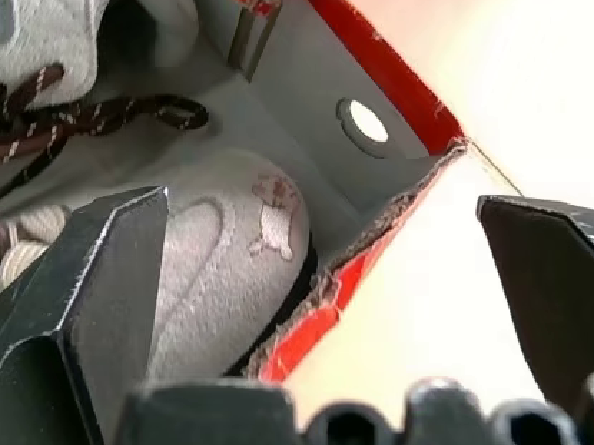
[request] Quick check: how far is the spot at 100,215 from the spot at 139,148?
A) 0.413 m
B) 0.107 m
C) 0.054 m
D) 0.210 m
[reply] B
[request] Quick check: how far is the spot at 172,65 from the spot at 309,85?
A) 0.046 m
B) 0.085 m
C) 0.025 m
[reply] A
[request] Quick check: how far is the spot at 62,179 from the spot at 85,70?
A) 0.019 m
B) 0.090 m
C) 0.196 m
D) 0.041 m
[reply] D
